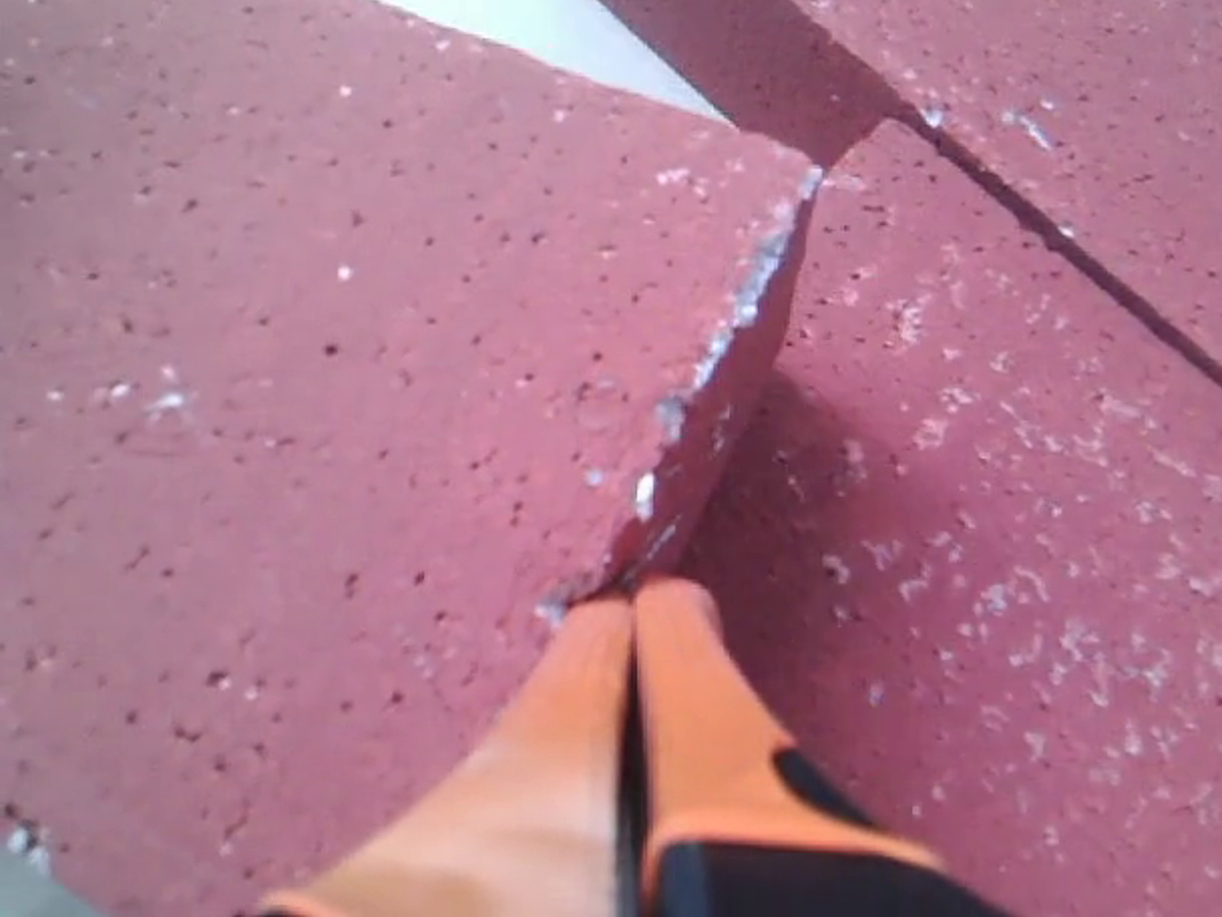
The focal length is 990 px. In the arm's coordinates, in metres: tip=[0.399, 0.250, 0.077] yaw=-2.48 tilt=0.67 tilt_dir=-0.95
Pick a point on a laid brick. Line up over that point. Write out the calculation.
Laid brick: pixel (967, 558)
Going straight down, the gripper lands at: (617, 672)
Offset right in the picture ≈ 0.064 m
Offset up in the picture ≈ 0.021 m
Picture right, in the arm's axes = (cos(yaw), sin(yaw)) = (cos(-2.48), sin(-2.48)) = (-0.789, -0.614)
Picture up, in the arm's axes = (-sin(yaw), cos(yaw)) = (0.614, -0.789)
Move = offset right * picture right + offset up * picture up = 0.064 * (-0.789, -0.614) + 0.021 * (0.614, -0.789) = (-0.038, -0.056) m
Target = tip + move = (0.399, 0.250) + (-0.038, -0.056) = (0.361, 0.194) m
Length of the move = sqrt((-0.038)^2 + (-0.056)^2) = 0.068 m
Lined up before moving (within 0.02 m)? 0.068 >= 0.02, so no
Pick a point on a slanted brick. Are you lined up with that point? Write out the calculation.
Slanted brick: pixel (340, 354)
Going straight down, the gripper lands at: (617, 672)
Offset right in the picture ≈ -0.039 m
Offset up in the picture ≈ 0.038 m
Picture right, in the arm's axes = (cos(yaw), sin(yaw)) = (cos(-2.48), sin(-2.48)) = (-0.789, -0.614)
Picture up, in the arm's axes = (-sin(yaw), cos(yaw)) = (0.614, -0.789)
Move = offset right * picture right + offset up * picture up = -0.039 * (-0.789, -0.614) + 0.038 * (0.614, -0.789) = (0.054, -0.006) m
Target = tip + move = (0.399, 0.250) + (0.054, -0.006) = (0.453, 0.244) m
Length of the move = sqrt(0.054^2 + (-0.006)^2) = 0.054 m
Lined up (within 0.02 m)? 0.054 >= 0.02, so no
